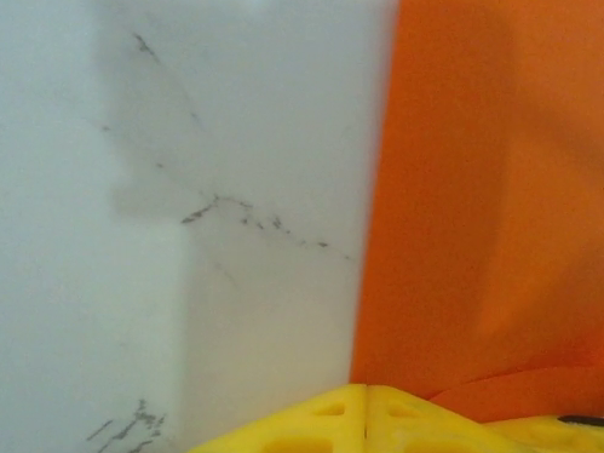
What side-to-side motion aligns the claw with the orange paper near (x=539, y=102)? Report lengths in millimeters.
right: 36 mm
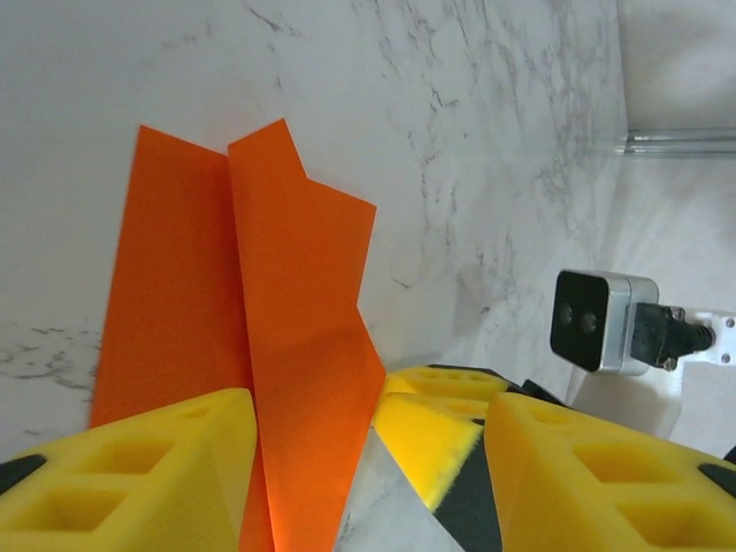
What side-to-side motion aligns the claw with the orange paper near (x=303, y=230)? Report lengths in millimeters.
left: 22 mm
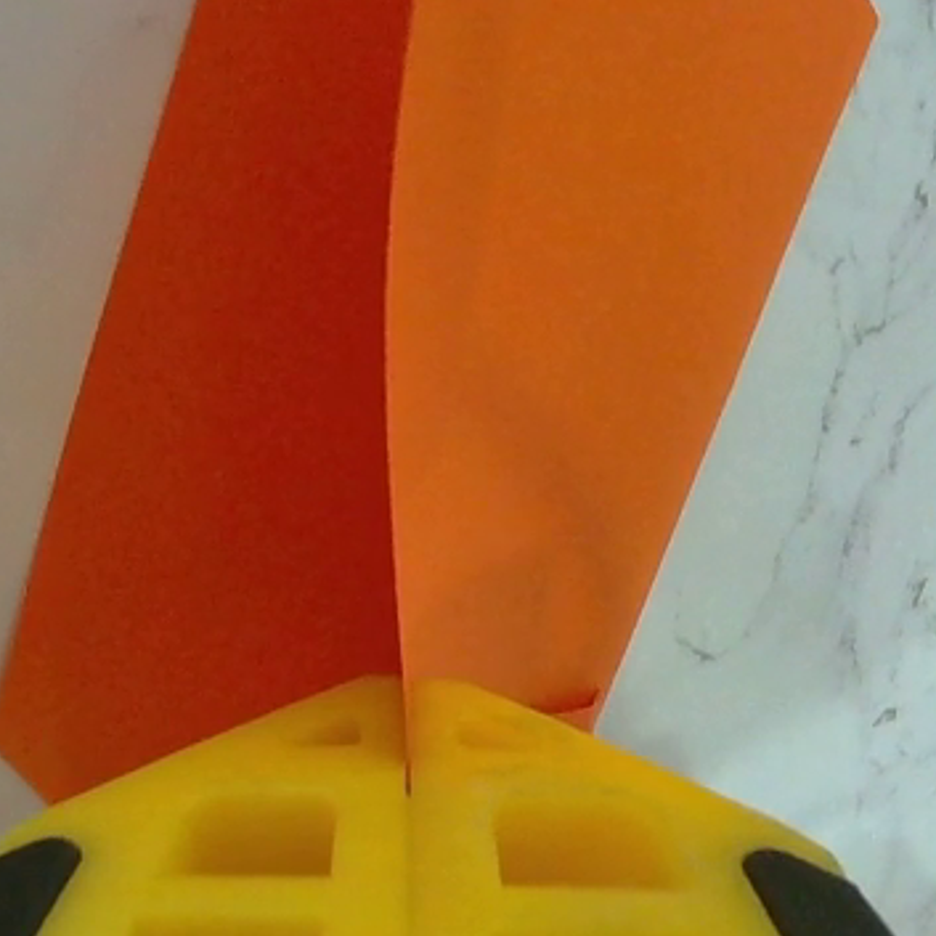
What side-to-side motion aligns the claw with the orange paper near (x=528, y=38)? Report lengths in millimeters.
right: 11 mm
